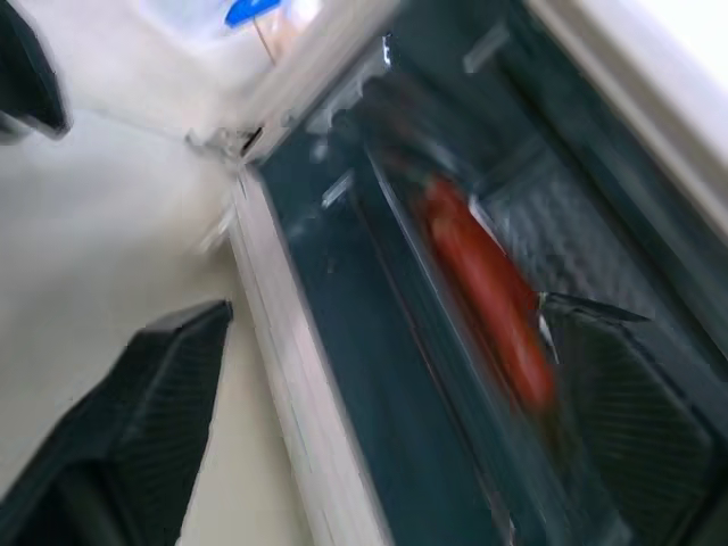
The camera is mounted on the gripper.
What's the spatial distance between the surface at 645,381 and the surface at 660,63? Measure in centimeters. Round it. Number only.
10

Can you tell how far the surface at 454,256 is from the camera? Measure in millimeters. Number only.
266

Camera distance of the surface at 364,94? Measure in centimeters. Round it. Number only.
24

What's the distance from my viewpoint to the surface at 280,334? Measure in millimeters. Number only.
217

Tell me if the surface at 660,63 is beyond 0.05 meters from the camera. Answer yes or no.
yes

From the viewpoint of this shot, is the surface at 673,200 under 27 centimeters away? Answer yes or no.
yes

